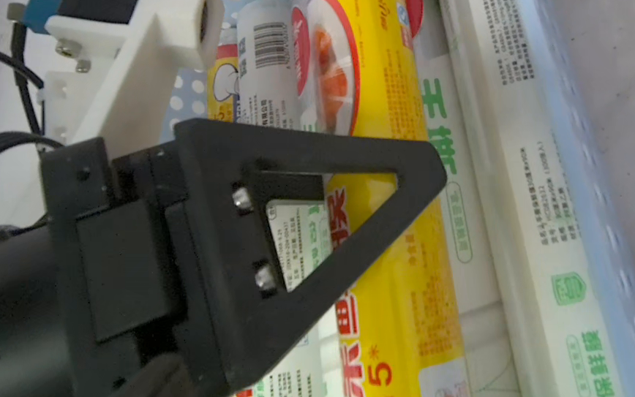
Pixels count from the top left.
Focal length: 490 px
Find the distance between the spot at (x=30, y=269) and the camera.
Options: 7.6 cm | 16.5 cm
16.5 cm

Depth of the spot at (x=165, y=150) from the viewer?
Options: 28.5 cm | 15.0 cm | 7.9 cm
15.0 cm

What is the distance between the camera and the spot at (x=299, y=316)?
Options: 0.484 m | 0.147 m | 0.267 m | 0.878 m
0.147 m

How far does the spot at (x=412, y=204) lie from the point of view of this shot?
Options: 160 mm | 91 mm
160 mm

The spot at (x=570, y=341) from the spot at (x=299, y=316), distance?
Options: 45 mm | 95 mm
95 mm

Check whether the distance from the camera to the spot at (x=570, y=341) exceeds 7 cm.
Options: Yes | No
Yes

